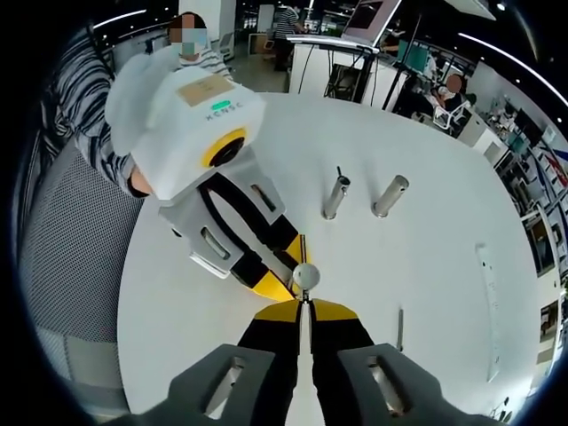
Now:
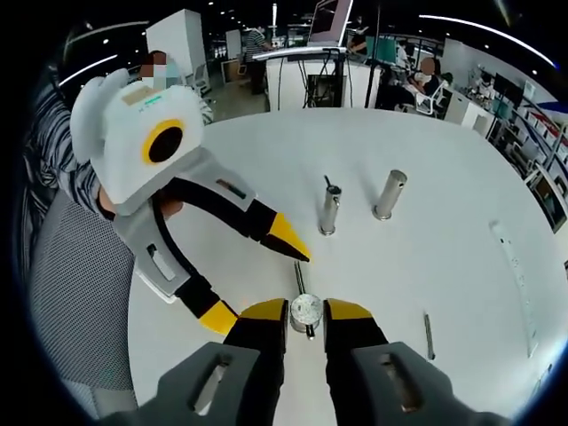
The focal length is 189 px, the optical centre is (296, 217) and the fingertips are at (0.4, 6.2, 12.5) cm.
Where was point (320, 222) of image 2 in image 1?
[324, 206]
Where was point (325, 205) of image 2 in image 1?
[332, 192]
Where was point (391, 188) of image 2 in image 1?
[393, 191]
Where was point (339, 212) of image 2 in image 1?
[343, 201]
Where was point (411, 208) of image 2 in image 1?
[407, 211]
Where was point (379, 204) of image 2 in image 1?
[379, 202]
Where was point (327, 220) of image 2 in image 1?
[331, 206]
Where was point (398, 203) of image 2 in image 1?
[396, 205]
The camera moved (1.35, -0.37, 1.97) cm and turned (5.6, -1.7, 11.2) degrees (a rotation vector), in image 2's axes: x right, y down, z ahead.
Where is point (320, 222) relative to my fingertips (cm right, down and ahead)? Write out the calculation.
Match in image 1: (324, 206)
Lens distortion: small
Without the rotation = (324, 206) rotated by (-5.6, 1.7, -11.2) degrees = (329, 219)
Disparity in x = 329 - 320 = 9 px, too small to triangulate
Estimated depth ≈ 21.8 cm
Right of the camera = (x - centre x) * depth / focal length = (320 - 296) * 21.8 / 189 = 2.8 cm
Down from the camera = (y - centre y) * depth / focal length = (222 - 217) * 21.8 / 189 = 0.6 cm
Offset = (right, down, depth) - fingertips = (2.8, 0.6, 21.8) - (0.4, 6.2, 12.5) = (2.4, -5.6, 9.3) cm
Is that point where the fingertips would close? no
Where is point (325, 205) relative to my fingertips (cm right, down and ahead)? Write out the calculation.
Match in image 1: (332, 192)
Lens distortion: small
Without the rotation = (332, 192) rotated by (-5.6, 1.7, -11.2) degrees = (334, 203)
Disparity in x = 334 - 325 = 9 px, too small to triangulate
Estimated depth ≈ 17.7 cm
Right of the camera = (x - centre x) * depth / focal length = (325 - 296) * 17.7 / 189 = 2.7 cm
Down from the camera = (y - centre y) * depth / focal length = (205 - 217) * 17.7 / 189 = -1.1 cm
Offset = (right, down, depth) - fingertips = (2.7, -1.1, 17.7) - (0.4, 6.2, 12.5) = (2.3, -7.3, 5.2) cm
Is that point where the fingertips would close? no
